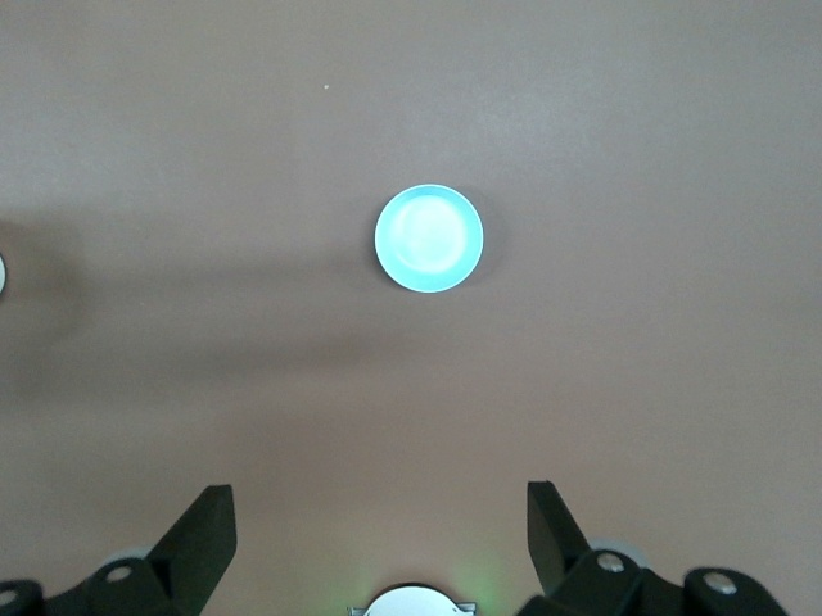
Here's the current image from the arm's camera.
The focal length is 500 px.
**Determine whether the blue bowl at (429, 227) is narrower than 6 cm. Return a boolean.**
False

